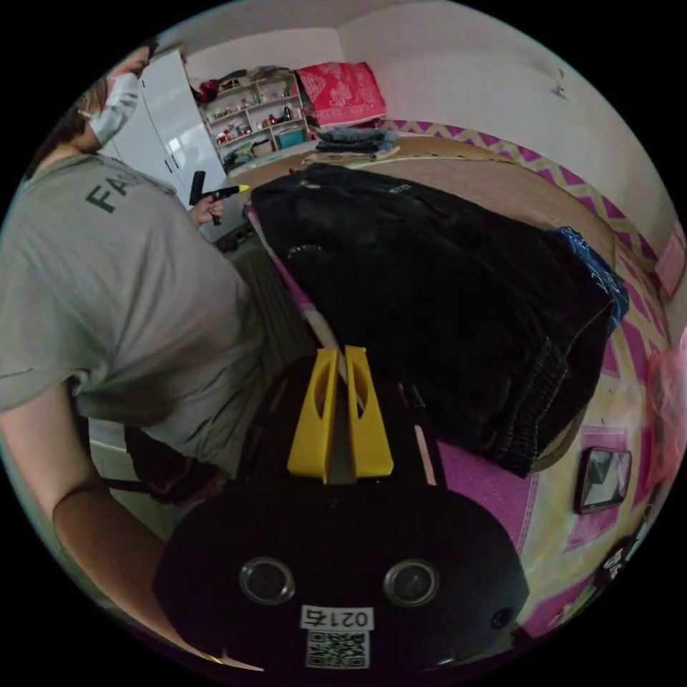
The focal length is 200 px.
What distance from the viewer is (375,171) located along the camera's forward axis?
67.7cm

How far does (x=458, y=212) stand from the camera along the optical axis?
41.8cm

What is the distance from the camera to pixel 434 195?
48.5cm

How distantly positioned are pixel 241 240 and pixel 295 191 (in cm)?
242.2

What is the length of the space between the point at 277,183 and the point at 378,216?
2.197 ft

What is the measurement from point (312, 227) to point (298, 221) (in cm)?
7.9

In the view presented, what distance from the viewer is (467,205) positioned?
1.435 feet

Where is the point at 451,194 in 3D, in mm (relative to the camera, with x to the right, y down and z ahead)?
(344, -498, 483)

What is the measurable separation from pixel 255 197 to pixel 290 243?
0.517 metres

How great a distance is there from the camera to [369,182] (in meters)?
0.590

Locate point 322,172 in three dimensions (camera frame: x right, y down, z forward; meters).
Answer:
(-0.096, -0.771, 0.685)

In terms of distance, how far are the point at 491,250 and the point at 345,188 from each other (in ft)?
1.721

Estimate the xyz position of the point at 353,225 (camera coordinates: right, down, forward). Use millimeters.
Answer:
(20, -267, 390)

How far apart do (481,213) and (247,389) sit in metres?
0.761

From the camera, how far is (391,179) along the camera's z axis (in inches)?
23.21

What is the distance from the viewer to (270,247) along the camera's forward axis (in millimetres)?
469

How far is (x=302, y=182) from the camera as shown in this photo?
2.242ft

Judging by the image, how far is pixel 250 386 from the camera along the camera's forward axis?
44.8 cm
